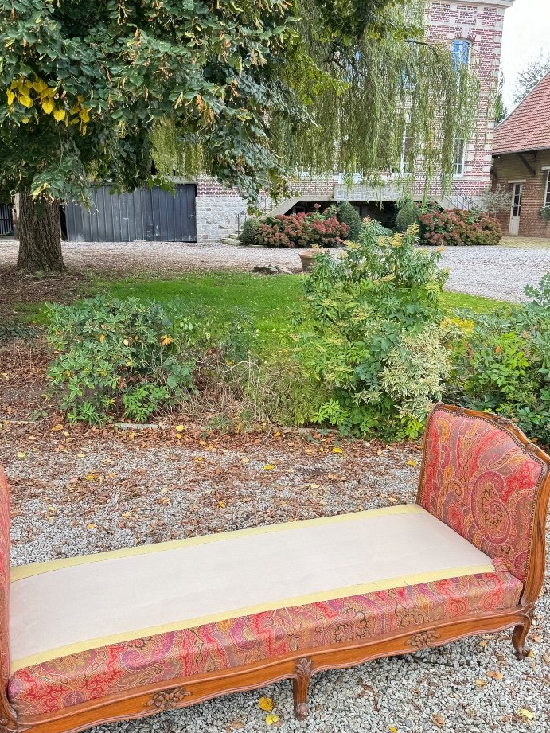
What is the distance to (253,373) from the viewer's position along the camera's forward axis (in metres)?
5.51

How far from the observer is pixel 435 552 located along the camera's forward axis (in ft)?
8.95

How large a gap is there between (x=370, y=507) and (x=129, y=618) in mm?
2187

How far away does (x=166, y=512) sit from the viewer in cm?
405

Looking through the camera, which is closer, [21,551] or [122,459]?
[21,551]

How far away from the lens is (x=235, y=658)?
221cm

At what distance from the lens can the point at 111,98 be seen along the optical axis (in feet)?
14.5

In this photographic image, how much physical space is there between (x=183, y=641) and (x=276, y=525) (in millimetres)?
881

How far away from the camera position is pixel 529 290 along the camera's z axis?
5619mm

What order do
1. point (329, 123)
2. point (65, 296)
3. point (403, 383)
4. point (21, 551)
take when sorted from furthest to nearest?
point (329, 123), point (65, 296), point (403, 383), point (21, 551)

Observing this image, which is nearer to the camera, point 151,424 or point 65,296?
point 151,424

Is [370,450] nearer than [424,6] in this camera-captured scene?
Yes

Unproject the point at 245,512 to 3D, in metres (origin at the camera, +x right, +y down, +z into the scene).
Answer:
(-0.19, 0.92, 4.06)

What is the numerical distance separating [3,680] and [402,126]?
14.3m

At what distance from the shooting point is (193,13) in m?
4.58

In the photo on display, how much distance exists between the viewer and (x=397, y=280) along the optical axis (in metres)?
5.21

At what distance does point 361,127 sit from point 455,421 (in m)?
11.2

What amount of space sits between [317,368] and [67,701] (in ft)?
10.9

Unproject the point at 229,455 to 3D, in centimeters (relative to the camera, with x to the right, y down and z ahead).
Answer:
(-35, 68, 497)

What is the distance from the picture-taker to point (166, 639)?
7.09 feet

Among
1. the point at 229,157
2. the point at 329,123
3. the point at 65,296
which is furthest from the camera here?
the point at 329,123

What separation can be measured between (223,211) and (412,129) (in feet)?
31.7

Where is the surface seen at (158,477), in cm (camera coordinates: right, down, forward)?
(-82, 78, 454)
